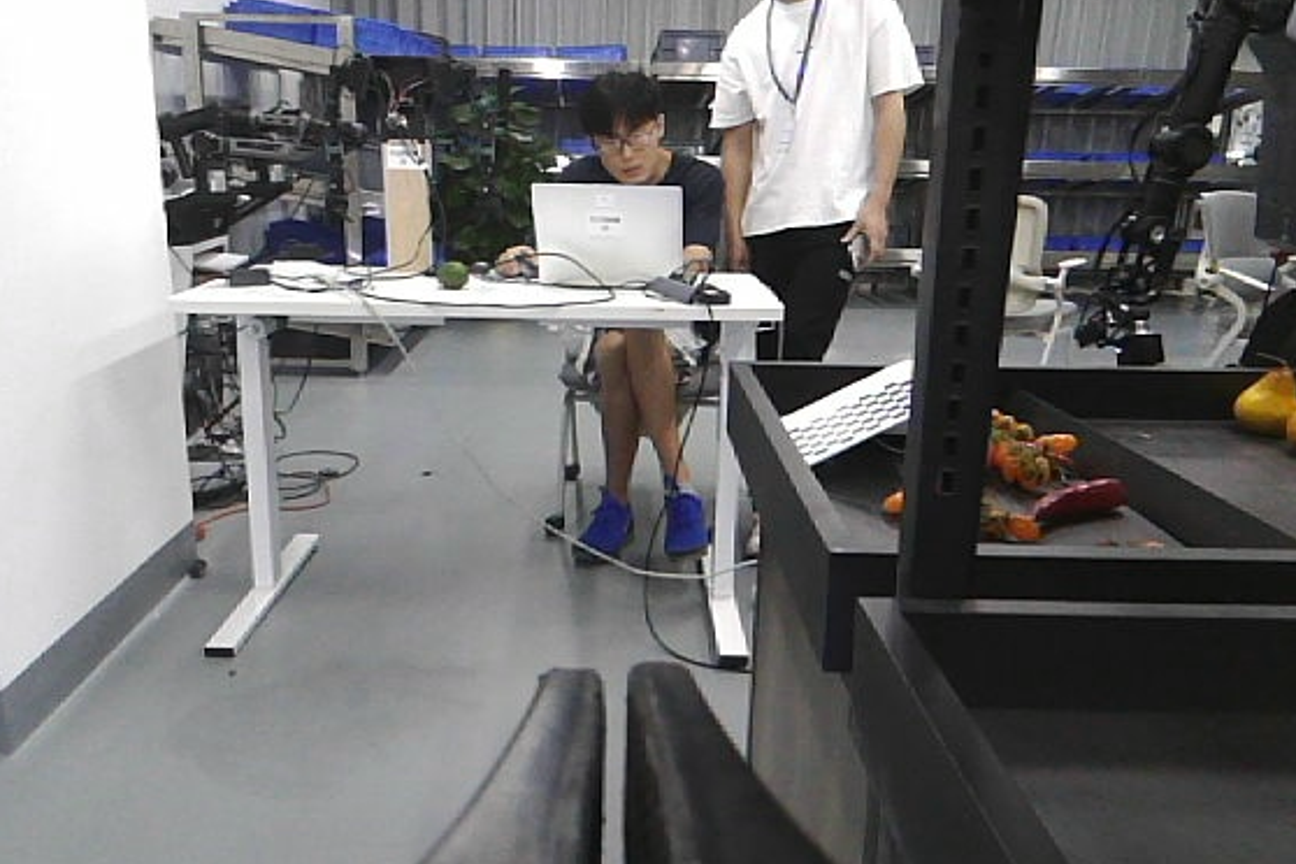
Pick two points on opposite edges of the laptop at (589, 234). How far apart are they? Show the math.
True size: about 31.8 cm
Edge pixels: (535, 234), (681, 234)
Apparent size = 681 - 535 = 146 px
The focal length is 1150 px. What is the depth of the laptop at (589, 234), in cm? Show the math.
Distance from the camera = focal length * true size / apparent size = 1150 * 31.8 / 146 = 250.5 cm
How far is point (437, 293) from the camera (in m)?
2.381
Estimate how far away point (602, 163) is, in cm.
304.0
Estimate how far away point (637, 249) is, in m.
2.498
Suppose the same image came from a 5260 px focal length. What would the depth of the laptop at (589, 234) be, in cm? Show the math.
Distance from the camera = focal length * true size / apparent size = 5260 * 31.8 / 146 = 1145.7 cm
